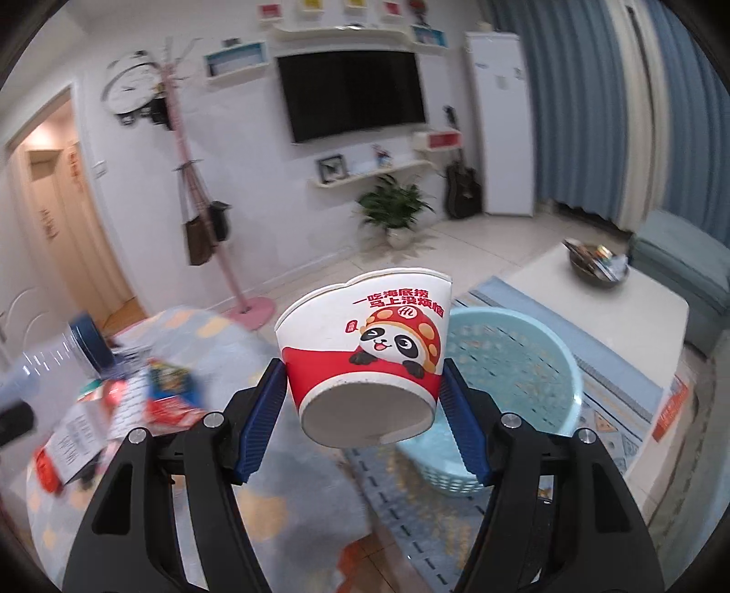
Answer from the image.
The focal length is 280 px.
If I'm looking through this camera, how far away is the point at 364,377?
Approx. 0.086 m

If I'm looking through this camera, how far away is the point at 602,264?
Approx. 0.734 m

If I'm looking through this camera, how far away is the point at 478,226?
Approx. 2.211 m

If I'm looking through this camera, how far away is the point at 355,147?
Approx. 1.760 m

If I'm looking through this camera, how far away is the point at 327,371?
Approx. 0.093 m

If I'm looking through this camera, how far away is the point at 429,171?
Approx. 2.130 m

